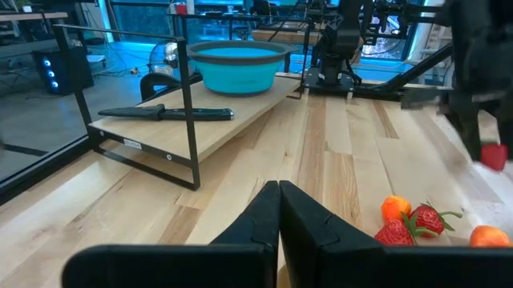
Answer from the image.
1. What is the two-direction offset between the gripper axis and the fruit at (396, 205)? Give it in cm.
Shift 13.8 centimetres to the right and 9.9 centimetres down.
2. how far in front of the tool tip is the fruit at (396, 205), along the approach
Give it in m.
About 0.144 metres, forward only.
